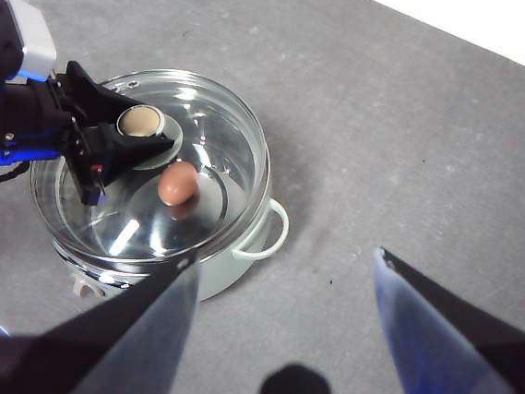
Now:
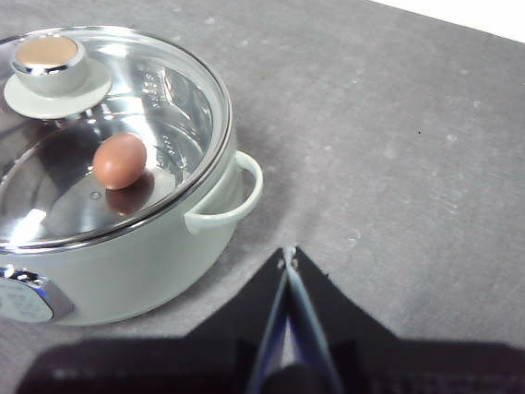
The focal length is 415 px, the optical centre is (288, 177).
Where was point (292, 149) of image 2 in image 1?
[314, 169]
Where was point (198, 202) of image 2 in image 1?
[242, 241]
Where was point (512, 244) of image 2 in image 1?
[480, 269]
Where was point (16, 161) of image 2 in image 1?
hidden
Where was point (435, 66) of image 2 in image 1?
[449, 93]
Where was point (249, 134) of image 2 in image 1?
[280, 152]
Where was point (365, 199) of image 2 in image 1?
[369, 220]
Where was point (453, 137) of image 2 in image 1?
[451, 168]
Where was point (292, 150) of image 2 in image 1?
[315, 170]
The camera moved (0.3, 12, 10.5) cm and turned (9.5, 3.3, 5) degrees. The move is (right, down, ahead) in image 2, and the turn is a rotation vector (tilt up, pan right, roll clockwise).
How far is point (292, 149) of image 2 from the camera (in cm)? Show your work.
In image 1: (314, 169)
Lens distortion: small
Corrected for the turn = (314, 169) rotated by (-9.5, -3.3, -5) degrees = (292, 237)
Parallax in y = 237 − 149 = 88 px
Pixels from centre = 237 − 177 = 60 px
Depth = (focal length × move down − pixels from centre × move ahead) ÷ parallax = (415 × 12 − 60 × 10.5) ÷ 88 = (4980 − 630) ÷ 88 = 4350 ÷ 88 = 49.4 cm
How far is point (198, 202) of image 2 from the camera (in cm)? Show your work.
In image 1: (242, 241)
Lens distortion: small
Corrected for the turn = (242, 241) rotated by (-9.5, -3.3, -5) degrees = (224, 320)
Parallax in y = 320 − 202 = 118 px
Pixels from centre = 320 − 177 = 143 px
Depth = (focal length × move down − pixels from centre × move ahead) ÷ parallax = (415 × 12 − 143 × 10.5) ÷ 118 = (4980 − 1501.5) ÷ 118 = 3478.5 ÷ 118 = 29.5 cm
